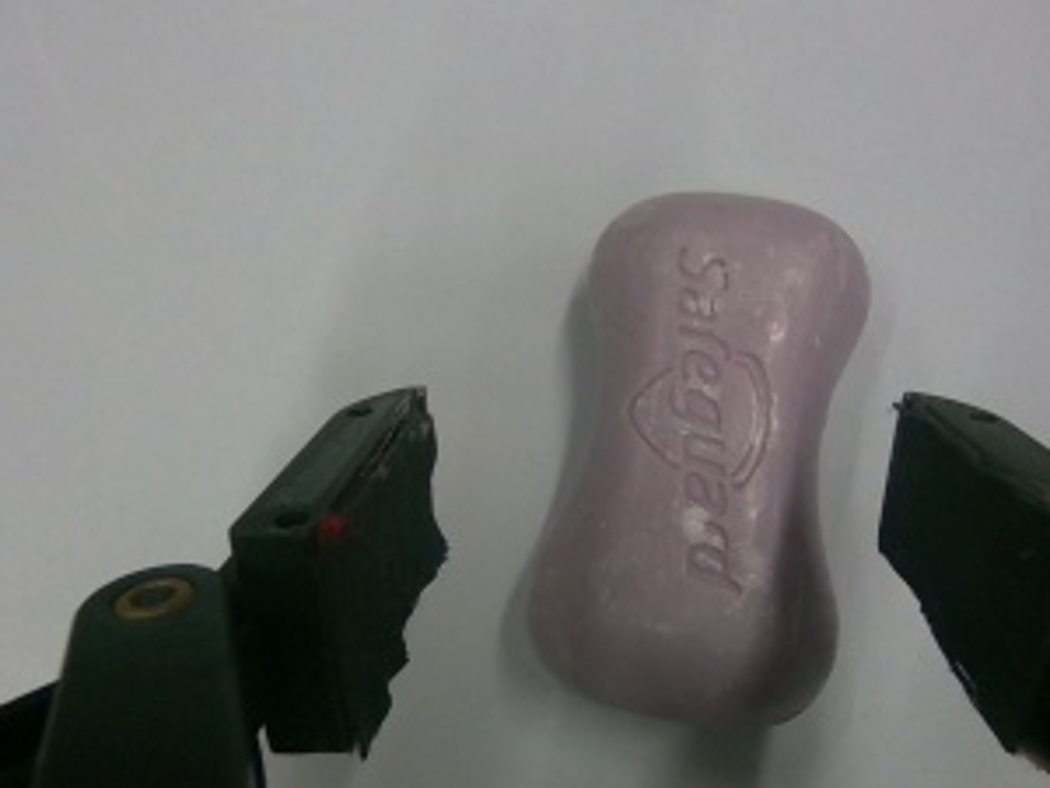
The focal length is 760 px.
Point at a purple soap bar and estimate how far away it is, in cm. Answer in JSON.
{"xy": [680, 593], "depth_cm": 11.5}
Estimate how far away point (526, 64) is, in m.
0.184
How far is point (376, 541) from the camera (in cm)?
8.1
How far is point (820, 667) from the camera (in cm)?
11.8
